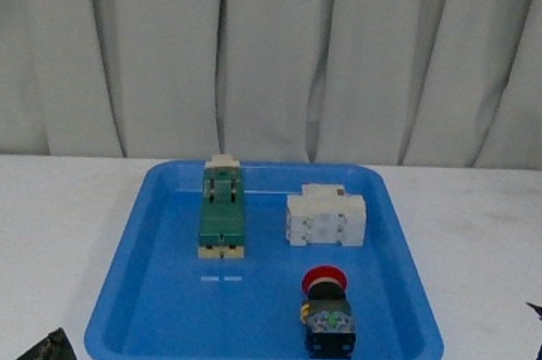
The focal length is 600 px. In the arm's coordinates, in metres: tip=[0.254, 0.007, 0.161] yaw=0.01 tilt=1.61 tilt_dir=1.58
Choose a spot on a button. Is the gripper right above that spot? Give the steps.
Button: pixel (329, 312)
Spot straight below the gripper: below the image
Gap right in the image ≈ 0.054 m
Gap up in the image ≈ 0.289 m
Image right, in the arm's axes = (cos(yaw), sin(yaw)) = (cos(0.01), sin(0.01)) = (1.000, 0.010)
Image up, in the arm's axes = (-sin(yaw), cos(yaw)) = (-0.010, 1.000)
Move = gap right × image right + gap up × image up = 0.054 × (1.000, 0.010) + 0.289 × (-0.010, 1.000) = (0.051, 0.290) m
Goal = tip + move = (0.254, 0.007) + (0.051, 0.290) = (0.305, 0.297) m
Distance to move = √(0.051² + 0.290²) = 0.294 m
Lined up (within 0.02 m)? 0.294 ≥ 0.02, so no
